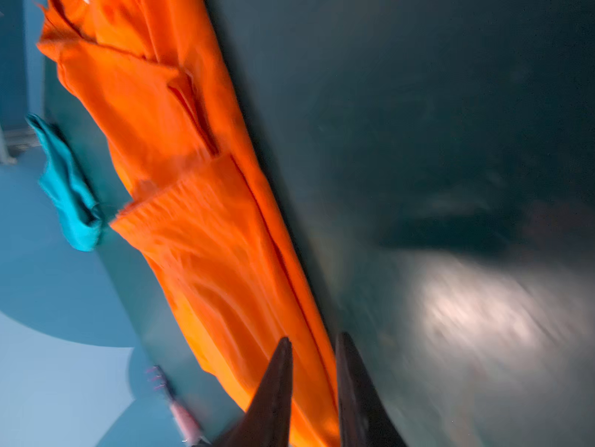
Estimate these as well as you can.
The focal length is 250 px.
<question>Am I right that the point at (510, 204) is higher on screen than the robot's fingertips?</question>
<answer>yes</answer>
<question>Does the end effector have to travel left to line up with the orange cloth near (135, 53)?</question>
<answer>yes</answer>
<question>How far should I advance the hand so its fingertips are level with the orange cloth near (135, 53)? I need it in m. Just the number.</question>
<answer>0.126</answer>
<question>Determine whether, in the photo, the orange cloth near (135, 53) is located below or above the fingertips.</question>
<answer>above</answer>
